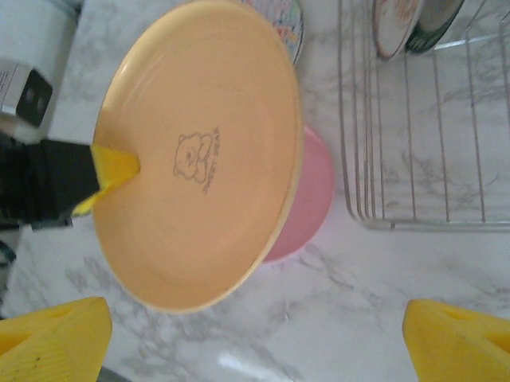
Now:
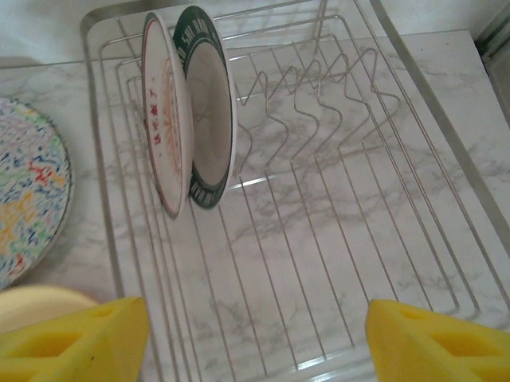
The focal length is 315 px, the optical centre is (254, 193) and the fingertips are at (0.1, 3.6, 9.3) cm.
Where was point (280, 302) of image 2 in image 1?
[482, 167]
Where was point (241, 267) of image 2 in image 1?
[445, 128]
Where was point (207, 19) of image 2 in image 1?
out of view
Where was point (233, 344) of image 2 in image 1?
[417, 193]
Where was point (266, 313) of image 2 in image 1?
[460, 174]
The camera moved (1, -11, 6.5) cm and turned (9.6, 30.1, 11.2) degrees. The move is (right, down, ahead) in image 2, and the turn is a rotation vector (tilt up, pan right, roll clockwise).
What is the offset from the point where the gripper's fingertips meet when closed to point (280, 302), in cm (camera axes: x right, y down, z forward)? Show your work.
Match in image 1: (482, 167)
Lens distortion: small
Corrected for the turn = (482, 167) rotated by (-9.6, -30.1, -11.2) degrees = (283, 200)
Shift in y = 200 − 302 = -102 px
Pixels from centre = 200 − 193 = 7 px
Depth = (focal length × move down − pixels from centre × move ahead) ÷ shift = (315 × (-11) − 7 × 6.5) ÷ (-102) = (-3465 − 45.5) ÷ (-102) = -3510.5 ÷ (-102) = 34.4 cm
Right of the camera = (x − centre x) × depth ÷ focal length = (280 − 254) × 34.4 ÷ 315 = 2.8 cm
Down from the camera = (y − centre y) × depth ÷ focal length = (302 − 193) × 34.4 ÷ 315 = 11.9 cm
From the fingertips = (right, down, depth) − fingertips = (2.8, 11.9, 34.4) − (0.1, 3.6, 9.3) = (2.7, 8.3, 25.1) cm
Between the fingers? no
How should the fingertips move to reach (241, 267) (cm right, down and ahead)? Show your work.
Match in image 1: (445, 128)
Lens distortion: small
Corrected for the turn = (445, 128) rotated by (-9.6, -30.1, -11.2) degrees = (251, 172)
Shift in y = 172 − 267 = -95 px
Pixels from centre = 172 − 193 = -21 px
Depth = (focal length × move down − pixels from centre × move ahead) ÷ shift = (315 × (-11) − (-21) × 6.5) ÷ (-95) = (-3465 − (-136.5)) ÷ (-95) = -3328.5 ÷ (-95) = 35.0 cm
Right of the camera = (x − centre x) × depth ÷ focal length = (241 − 254) × 35.0 ÷ 315 = -1.4 cm
Down from the camera = (y − centre y) × depth ÷ focal length = (267 − 193) × 35.0 ÷ 315 = 8.2 cm
From the fingertips = (right, down, depth) − fingertips = (-1.4, 8.2, 35.0) − (0.1, 3.6, 9.3) = (-1.5, 4.6, 25.7) cm
Between the fingers? no
